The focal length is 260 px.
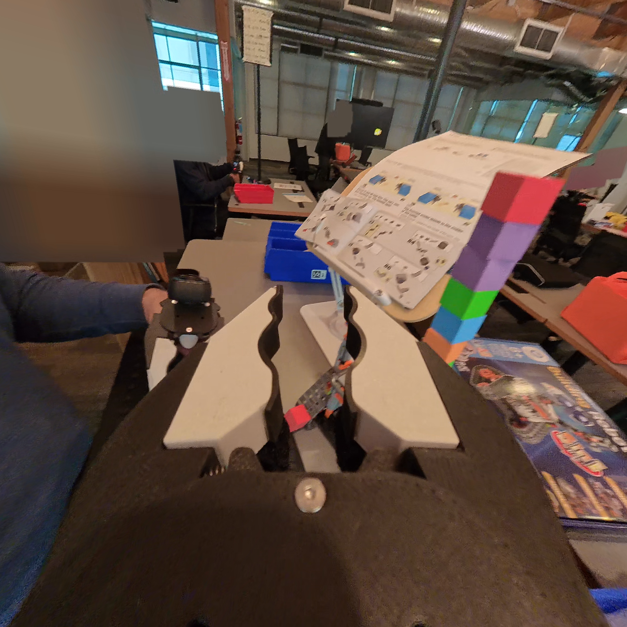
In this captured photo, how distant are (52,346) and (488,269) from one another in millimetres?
2499

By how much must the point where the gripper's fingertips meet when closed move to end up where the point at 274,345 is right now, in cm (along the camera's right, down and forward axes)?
(-1.6, 2.8, -4.5)

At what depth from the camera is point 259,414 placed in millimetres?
69

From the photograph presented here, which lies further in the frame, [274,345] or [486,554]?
[274,345]

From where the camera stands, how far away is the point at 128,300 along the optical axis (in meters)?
0.409

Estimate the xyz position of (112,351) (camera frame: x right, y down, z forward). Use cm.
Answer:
(-139.2, 26.1, 181.9)

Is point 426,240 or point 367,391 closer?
point 367,391

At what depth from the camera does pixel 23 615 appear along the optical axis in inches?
1.55

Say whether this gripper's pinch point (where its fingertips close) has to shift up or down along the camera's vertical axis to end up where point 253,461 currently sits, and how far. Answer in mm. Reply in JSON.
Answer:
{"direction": "down", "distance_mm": 48}

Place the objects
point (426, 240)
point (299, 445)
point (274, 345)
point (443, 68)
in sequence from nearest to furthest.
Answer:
point (274, 345) < point (299, 445) < point (426, 240) < point (443, 68)

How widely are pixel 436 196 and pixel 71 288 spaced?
0.607m

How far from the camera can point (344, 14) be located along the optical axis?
11.619 feet

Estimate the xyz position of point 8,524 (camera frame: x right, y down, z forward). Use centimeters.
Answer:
(-24.6, 17.0, 21.2)

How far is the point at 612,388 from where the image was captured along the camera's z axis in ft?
6.978

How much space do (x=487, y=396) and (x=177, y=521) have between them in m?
0.499

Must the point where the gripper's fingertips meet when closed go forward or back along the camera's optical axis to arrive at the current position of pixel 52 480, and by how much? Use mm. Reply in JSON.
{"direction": "forward", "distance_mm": 105}

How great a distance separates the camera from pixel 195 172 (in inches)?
79.61

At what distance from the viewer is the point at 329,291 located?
2.433 feet

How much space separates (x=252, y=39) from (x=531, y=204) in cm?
299.1

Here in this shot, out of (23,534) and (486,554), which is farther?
(23,534)

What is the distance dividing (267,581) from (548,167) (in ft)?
1.980

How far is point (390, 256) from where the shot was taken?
17.57 inches

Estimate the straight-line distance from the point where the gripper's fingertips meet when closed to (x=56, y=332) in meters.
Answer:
0.466

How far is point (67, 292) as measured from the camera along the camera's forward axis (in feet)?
1.306

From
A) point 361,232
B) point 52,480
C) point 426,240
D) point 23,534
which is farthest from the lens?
point 361,232

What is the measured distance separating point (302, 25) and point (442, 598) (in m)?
7.326

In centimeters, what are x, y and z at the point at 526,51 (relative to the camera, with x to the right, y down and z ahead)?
(322.7, -396.3, 397.8)
